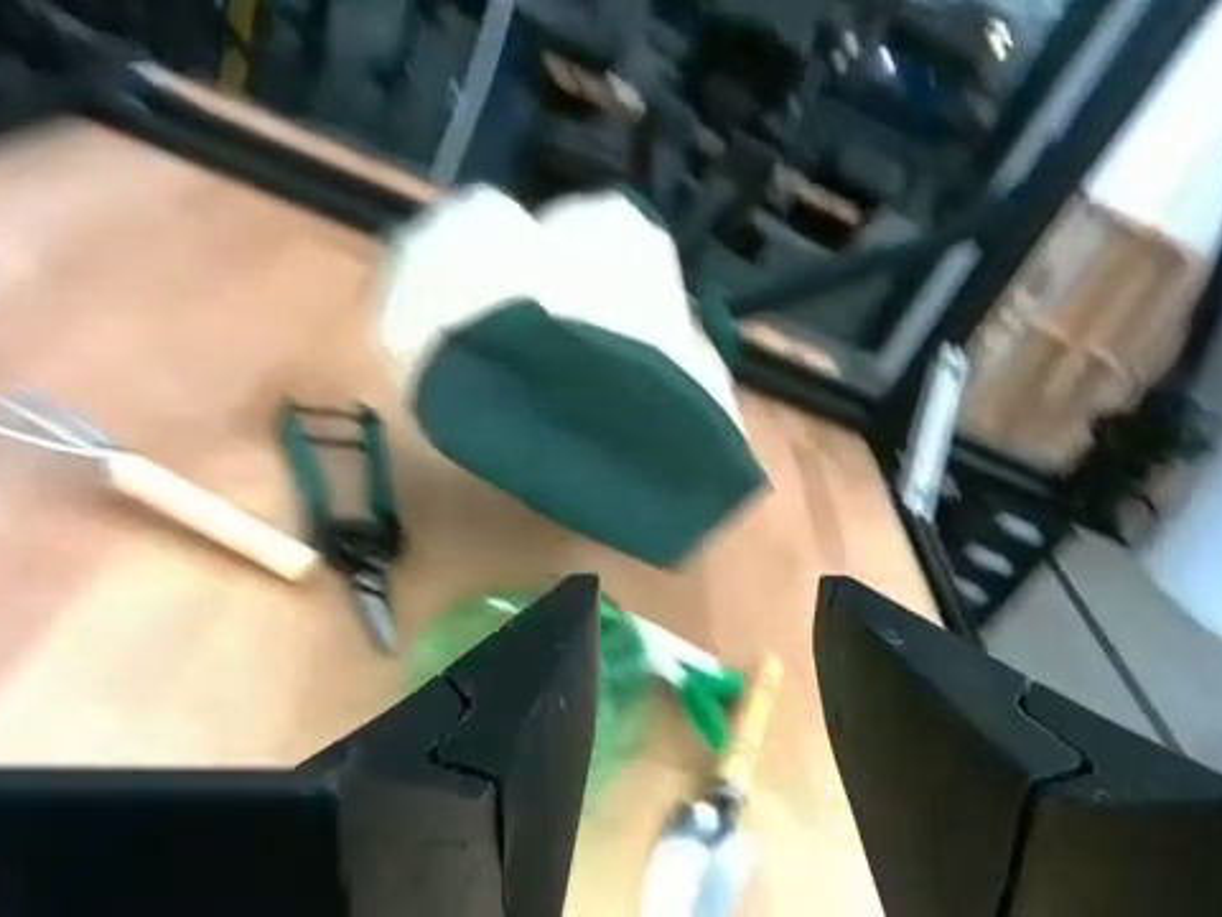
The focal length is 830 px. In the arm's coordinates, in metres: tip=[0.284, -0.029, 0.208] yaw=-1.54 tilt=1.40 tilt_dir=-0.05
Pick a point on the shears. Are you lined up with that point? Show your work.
Shears: at (337, 505)
Spot straight below the gripper: below the image
Gap right in the image ≈ -0.079 m
Gap up in the image ≈ 0.265 m
Image right, in the arm's axes = (cos(yaw), sin(yaw)) = (cos(-1.54), sin(-1.54)) = (0.031, -1.000)
Image up, in the arm's axes = (-sin(yaw), cos(yaw)) = (1.000, 0.031)
Move = gap right · image right + gap up · image up = -0.079 · (0.031, -1.000) + 0.265 · (1.000, 0.031) = (0.263, 0.087) m
Goal = tip + move = (0.284, -0.029) + (0.263, 0.087) = (0.547, 0.058) m
Length of the move = √(0.263² + 0.087²) = 0.277 m
Lined up (within 0.02 m)? 0.277 ≥ 0.02, so no
